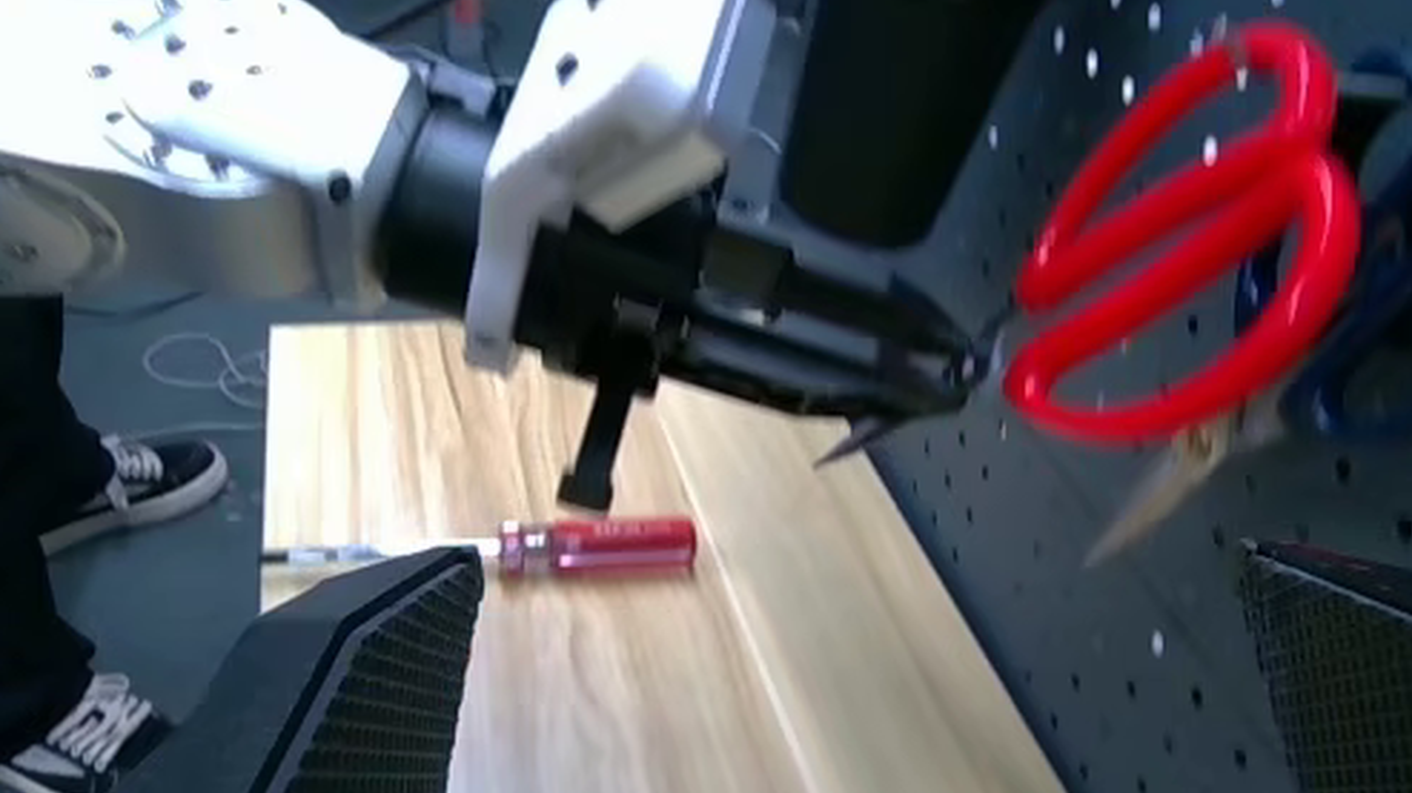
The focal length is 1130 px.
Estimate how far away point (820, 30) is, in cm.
34.6
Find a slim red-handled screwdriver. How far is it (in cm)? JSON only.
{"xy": [577, 545], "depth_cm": 47.3}
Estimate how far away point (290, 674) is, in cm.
7.3
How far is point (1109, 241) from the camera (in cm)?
23.9
